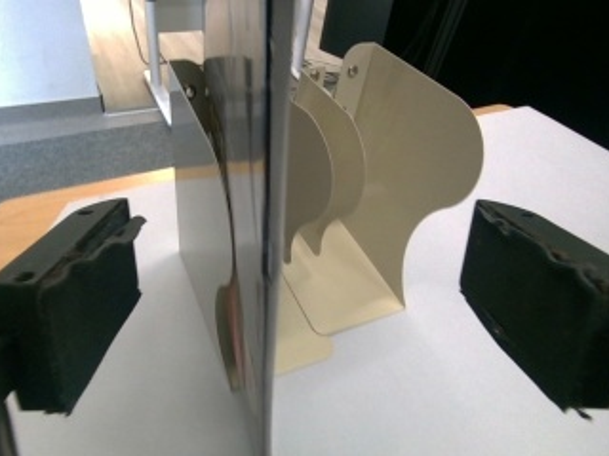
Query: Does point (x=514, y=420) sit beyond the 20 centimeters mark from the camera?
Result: yes
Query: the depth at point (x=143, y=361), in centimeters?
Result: 28.7 centimeters
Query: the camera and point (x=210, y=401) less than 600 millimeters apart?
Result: yes
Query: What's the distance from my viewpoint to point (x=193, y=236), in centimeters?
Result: 29.9 centimeters
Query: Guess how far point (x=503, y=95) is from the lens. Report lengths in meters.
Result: 1.572 meters
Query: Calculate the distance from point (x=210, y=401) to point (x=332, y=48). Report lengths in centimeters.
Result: 224.8 centimeters
